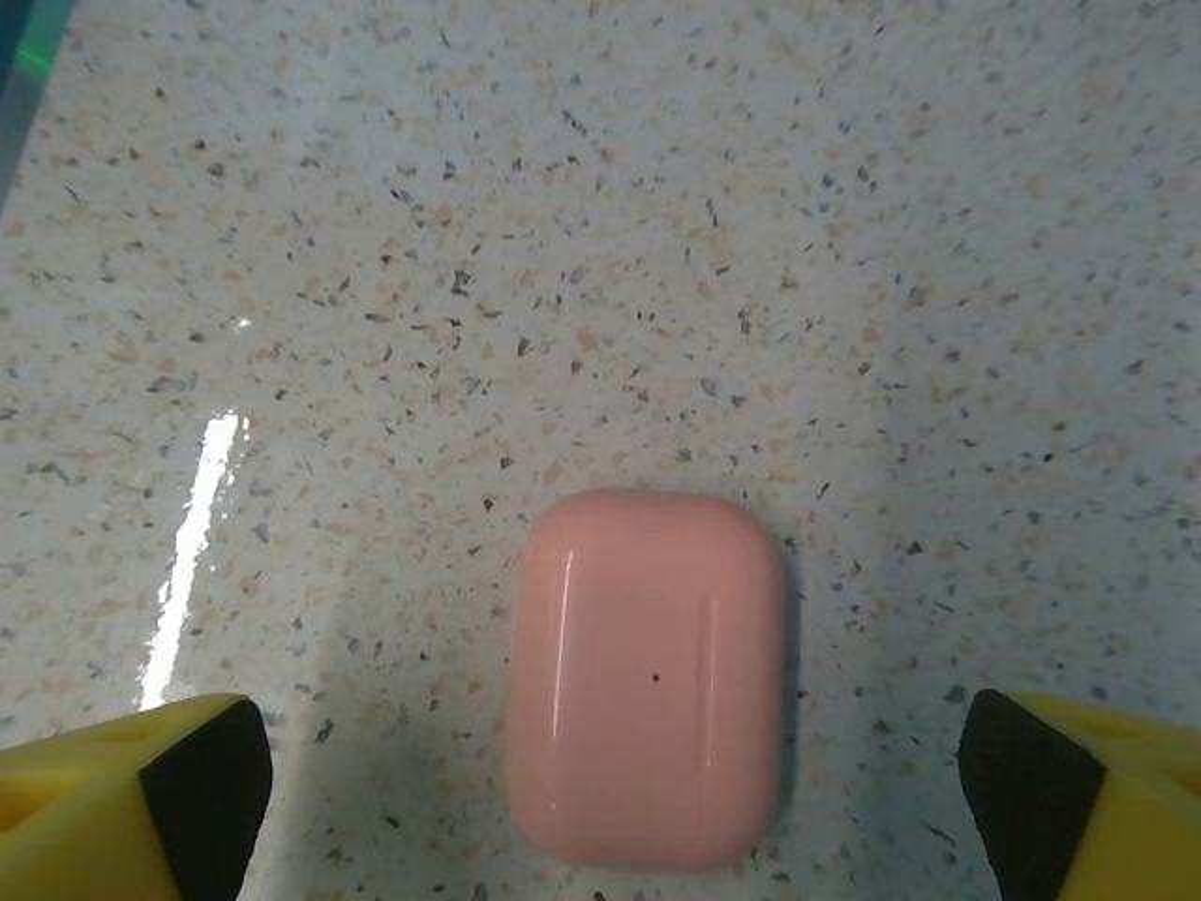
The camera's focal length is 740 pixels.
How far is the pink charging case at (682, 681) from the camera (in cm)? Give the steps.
Actual size ~ 4.2 cm
Edges: (512, 675), (781, 685)
Size in the image = sqrt((781 - 512)**2 + (685 - 675)**2) = 269 px
Distance from the camera = focal length * actual size / size in the image = 740 * 4.2 / 269 = 11.6 cm
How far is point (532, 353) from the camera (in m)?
0.141
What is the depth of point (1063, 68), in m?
0.166
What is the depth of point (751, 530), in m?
0.120
